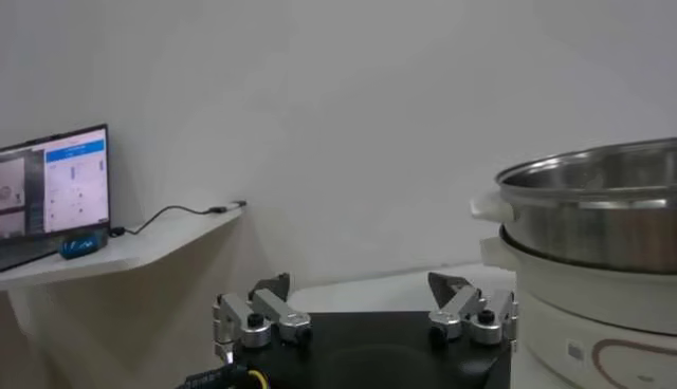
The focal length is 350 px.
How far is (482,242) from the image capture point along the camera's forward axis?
472 millimetres

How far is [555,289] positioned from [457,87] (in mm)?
461

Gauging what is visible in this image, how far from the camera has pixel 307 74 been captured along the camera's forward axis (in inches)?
28.60

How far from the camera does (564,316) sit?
0.349 meters

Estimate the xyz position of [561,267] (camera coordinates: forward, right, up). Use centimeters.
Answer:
(33.3, 21.2, -6.8)

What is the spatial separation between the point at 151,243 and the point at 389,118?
1.620ft

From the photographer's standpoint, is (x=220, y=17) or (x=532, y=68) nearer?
(x=532, y=68)

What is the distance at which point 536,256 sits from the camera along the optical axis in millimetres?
359

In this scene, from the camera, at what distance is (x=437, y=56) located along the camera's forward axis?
0.685m

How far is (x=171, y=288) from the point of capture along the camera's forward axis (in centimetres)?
85.4

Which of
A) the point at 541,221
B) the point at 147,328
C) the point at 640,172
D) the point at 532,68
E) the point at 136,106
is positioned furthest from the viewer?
the point at 147,328

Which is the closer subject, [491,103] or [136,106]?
[491,103]

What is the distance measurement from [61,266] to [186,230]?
17.6 cm

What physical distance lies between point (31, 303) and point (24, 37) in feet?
2.203

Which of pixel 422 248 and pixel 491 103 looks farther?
pixel 422 248

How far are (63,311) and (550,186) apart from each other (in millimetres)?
1157

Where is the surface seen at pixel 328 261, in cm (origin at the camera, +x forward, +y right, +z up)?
(79.1, -3.1, -14.5)

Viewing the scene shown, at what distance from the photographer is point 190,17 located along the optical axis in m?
0.739

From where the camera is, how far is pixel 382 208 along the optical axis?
753 mm

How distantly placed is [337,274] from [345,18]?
0.544 meters

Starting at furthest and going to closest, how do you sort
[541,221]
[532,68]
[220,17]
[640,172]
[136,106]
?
[136,106], [220,17], [532,68], [640,172], [541,221]

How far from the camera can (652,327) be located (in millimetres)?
290

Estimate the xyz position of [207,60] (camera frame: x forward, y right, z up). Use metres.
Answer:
(0.751, -0.291, 0.298)
